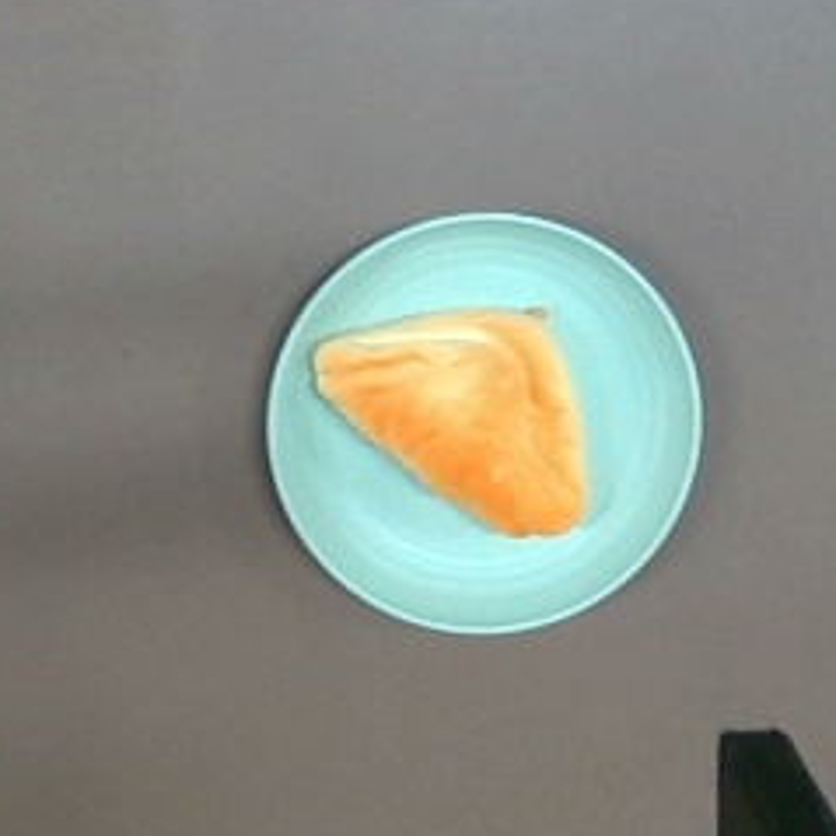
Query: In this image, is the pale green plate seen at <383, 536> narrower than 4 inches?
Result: no
